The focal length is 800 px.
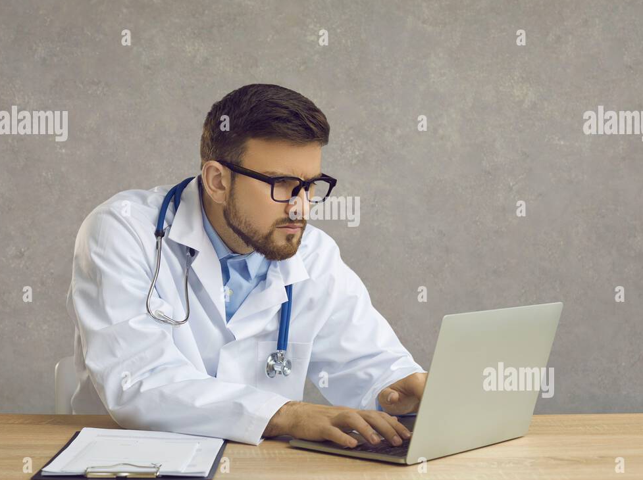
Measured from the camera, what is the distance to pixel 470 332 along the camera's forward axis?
4.00 feet

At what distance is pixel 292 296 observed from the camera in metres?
1.90

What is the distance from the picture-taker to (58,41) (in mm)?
3223

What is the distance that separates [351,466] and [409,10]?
2.45 meters

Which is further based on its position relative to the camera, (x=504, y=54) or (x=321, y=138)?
(x=504, y=54)

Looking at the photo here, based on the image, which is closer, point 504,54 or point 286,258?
point 286,258

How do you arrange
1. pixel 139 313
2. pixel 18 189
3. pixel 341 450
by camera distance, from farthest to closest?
pixel 18 189 → pixel 139 313 → pixel 341 450

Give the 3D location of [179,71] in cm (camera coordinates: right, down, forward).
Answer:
(-58, -69, 325)

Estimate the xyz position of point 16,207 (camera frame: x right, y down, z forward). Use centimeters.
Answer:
(-124, -13, 324)

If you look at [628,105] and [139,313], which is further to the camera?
[628,105]

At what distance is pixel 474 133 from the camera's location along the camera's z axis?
3310 mm

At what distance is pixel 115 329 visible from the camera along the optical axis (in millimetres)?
1532

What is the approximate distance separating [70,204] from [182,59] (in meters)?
0.75

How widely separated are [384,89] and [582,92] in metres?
0.83

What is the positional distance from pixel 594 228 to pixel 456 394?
2310mm

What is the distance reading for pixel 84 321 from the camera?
1.58 m

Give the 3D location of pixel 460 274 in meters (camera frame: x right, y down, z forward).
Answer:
(0.58, 0.14, 3.33)

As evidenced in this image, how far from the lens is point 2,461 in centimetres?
123

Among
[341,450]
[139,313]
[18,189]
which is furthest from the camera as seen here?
[18,189]

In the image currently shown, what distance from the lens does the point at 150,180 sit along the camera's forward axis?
326 cm

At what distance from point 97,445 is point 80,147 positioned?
216 centimetres

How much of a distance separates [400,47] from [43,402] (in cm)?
208

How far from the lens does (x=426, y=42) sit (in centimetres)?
329
